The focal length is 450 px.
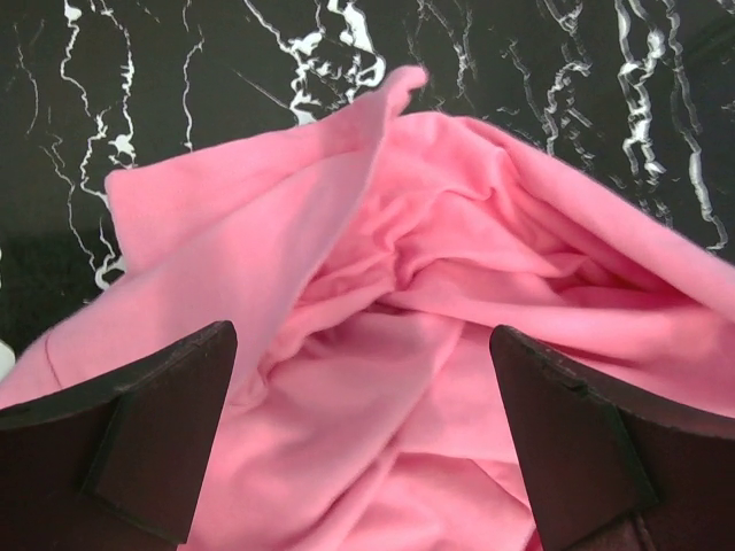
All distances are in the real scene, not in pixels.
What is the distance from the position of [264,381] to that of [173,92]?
14.8 centimetres

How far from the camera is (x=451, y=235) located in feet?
0.706

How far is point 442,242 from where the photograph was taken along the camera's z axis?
0.214 meters

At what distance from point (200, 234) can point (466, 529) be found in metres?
0.169

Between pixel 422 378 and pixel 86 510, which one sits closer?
pixel 86 510

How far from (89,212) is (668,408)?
223 mm

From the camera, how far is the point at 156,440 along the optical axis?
0.309ft

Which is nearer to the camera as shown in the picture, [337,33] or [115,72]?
[115,72]

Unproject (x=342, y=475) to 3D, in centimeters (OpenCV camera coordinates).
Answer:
(-1.1, 8.3, 18.9)

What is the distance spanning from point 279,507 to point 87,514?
0.126 m

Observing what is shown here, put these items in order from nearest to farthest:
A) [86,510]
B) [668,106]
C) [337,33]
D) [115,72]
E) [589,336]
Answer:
[86,510], [589,336], [115,72], [337,33], [668,106]

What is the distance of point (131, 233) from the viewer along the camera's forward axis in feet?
0.618

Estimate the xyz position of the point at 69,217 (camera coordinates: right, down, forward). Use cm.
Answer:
(-13.4, -2.8, 19.8)

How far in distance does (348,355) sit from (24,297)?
0.461 feet

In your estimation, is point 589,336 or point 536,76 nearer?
point 589,336

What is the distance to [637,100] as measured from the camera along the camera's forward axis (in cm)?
30.0

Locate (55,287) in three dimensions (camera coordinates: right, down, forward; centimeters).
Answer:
(-13.6, 0.3, 19.2)

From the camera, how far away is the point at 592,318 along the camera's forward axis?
7.39 inches

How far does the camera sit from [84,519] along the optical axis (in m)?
0.072

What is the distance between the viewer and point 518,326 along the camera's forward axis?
0.192 metres

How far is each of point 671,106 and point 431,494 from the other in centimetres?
30.4

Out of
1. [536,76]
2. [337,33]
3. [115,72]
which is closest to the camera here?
[115,72]

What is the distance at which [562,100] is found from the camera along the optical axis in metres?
0.283
